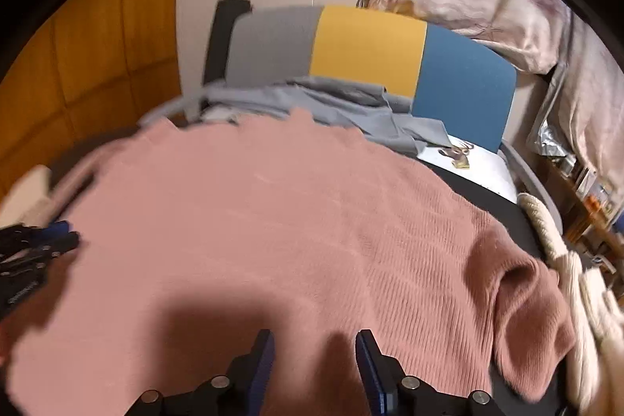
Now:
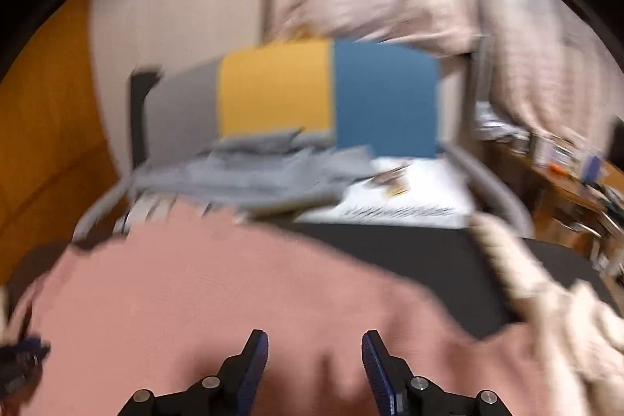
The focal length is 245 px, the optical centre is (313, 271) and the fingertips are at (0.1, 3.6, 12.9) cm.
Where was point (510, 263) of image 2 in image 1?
[550, 234]
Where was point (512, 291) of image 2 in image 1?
[549, 251]
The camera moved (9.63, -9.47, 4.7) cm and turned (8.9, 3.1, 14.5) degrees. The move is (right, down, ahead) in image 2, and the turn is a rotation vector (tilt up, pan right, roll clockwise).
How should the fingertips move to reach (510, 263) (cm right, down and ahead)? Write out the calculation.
In image 1: (550, 234)
Lens distortion: too large to triangulate
Estimated depth ≈ 21.8 cm
Right of the camera ≈ 23.0 cm
Down from the camera ≈ -1.0 cm
From the fingertips = (right, down, depth) - fingertips = (23.0, -1.0, 21.8) - (0.1, 3.6, 12.9) = (22.9, -4.6, 8.9) cm
If I closed now, would that point be between the fingertips? no
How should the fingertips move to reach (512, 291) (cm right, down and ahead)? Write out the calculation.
In image 1: (549, 251)
Lens distortion: too large to triangulate
Estimated depth ≈ 20.1 cm
Right of the camera ≈ 21.6 cm
Down from the camera ≈ 2.2 cm
From the fingertips = (right, down, depth) - fingertips = (21.6, 2.2, 20.1) - (0.1, 3.6, 12.9) = (21.5, -1.4, 7.2) cm
If I closed now, would that point be between the fingertips? no
